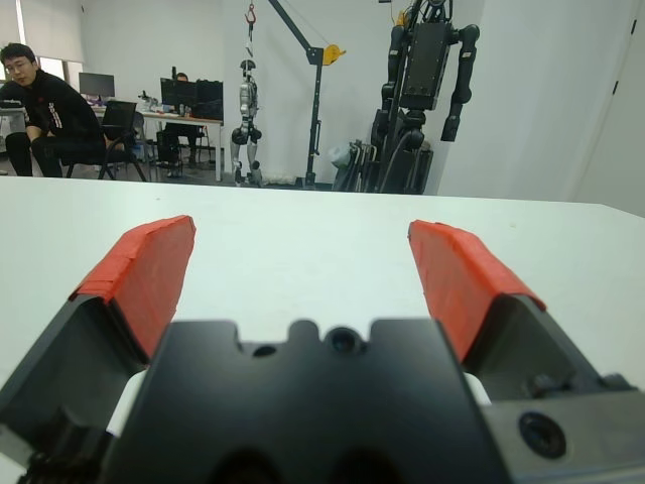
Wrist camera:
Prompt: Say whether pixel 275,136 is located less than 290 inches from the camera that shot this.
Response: yep

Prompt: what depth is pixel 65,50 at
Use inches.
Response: about 140.2 inches

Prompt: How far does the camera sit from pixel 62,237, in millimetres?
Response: about 346 millimetres

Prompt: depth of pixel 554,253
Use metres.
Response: about 0.461 metres

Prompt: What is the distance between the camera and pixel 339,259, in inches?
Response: about 14.5 inches

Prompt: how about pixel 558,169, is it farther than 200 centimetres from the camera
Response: yep

